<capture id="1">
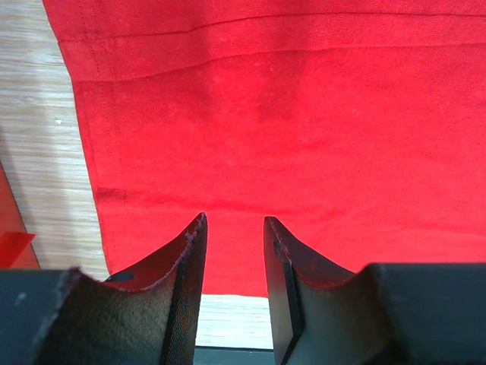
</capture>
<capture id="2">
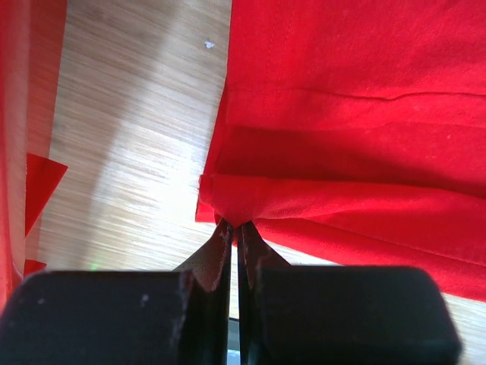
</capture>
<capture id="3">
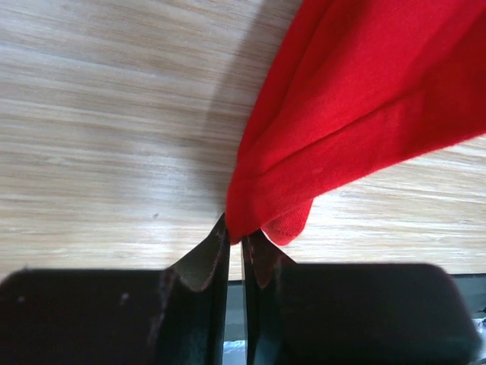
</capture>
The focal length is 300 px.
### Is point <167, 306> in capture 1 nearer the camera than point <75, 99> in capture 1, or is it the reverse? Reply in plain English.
Looks like point <167, 306> in capture 1.

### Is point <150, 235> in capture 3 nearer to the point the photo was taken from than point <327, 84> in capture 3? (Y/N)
N

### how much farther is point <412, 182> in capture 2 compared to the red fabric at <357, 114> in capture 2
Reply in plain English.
About 0.029m.

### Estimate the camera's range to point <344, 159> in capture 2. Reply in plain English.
It's roughly 0.158m from the lens.

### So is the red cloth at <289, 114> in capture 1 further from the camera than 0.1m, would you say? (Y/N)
Y

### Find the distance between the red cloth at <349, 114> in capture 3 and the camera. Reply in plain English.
0.108m.

